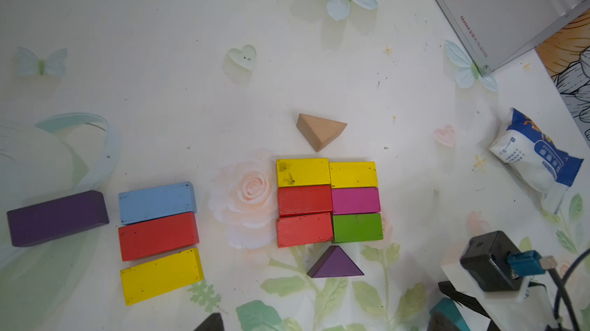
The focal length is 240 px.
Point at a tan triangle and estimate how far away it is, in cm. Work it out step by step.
Position in the image: (320, 131)
Opposite edges: (315, 150), (323, 118)
Size in pixels = √((323 − 315)² + (150 − 118)²) = 33 px
Physical size ≈ 3.7 cm
Depth = focal length × physical size / size in pixels = 240 × 3.7 / 33 = 26.9 cm
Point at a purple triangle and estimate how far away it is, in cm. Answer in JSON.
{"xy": [335, 263], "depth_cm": 24.5}
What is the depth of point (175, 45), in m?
0.28
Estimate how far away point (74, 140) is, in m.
0.23
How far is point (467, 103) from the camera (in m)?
0.38
